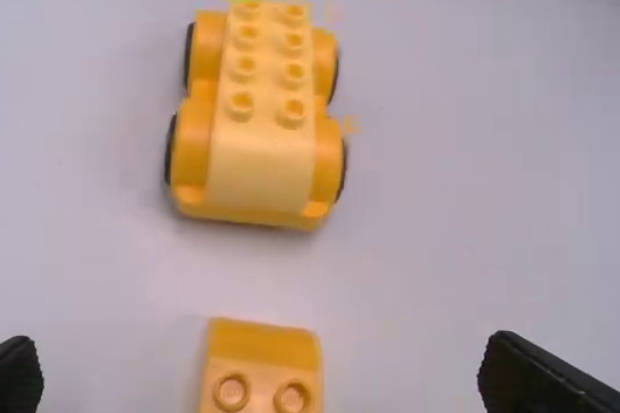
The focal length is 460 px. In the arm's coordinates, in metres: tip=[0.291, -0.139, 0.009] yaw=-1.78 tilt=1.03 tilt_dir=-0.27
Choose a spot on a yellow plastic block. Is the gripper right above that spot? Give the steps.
Yellow plastic block: pixel (262, 387)
Where the gripper would land: (253, 383)
Error right in the image ≈ 0.002 m
Error up in the image ≈ -0.001 m
Image right, in the arm's axes = (cos(yaw), sin(yaw)) = (cos(-1.78), sin(-1.78)) = (-0.208, -0.978)
Image up, in the arm's axes = (-sin(yaw), cos(yaw)) = (0.978, -0.208)
Move = error right × image right + error up × image up = 0.002 × (-0.208, -0.978) + (-0.001) × (0.978, -0.208) = (-0.001, -0.002) m
New position = tip + move = (0.291, -0.139) + (-0.001, -0.002) = (0.290, -0.141) m
Length of the move = √((-0.001)² + (-0.002)²) = 0.002 m
Lined up (within 0.02 m)? 0.002 < 0.02, so yes
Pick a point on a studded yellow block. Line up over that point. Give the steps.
Studded yellow block: pixel (256, 151)
Where the gripper would land: (253, 383)
Error right in the image ≈ -0.001 m
Error up in the image ≈ 0.065 m
Image right, in the arm's axes = (cos(yaw), sin(yaw)) = (cos(-1.78), sin(-1.78)) = (-0.208, -0.978)
Image up, in the arm's axes = (-sin(yaw), cos(yaw)) = (0.978, -0.208)
Move = error right × image right + error up × image up = -0.001 × (-0.208, -0.978) + 0.065 × (0.978, -0.208) = (0.064, -0.013) m
New position = tip + move = (0.291, -0.139) + (0.064, -0.013) = (0.355, -0.152) m
Length of the move = √(0.064² + (-0.013)²) = 0.065 m
Lined up before moving (within 0.02 m)? 0.065 ≥ 0.02, so no
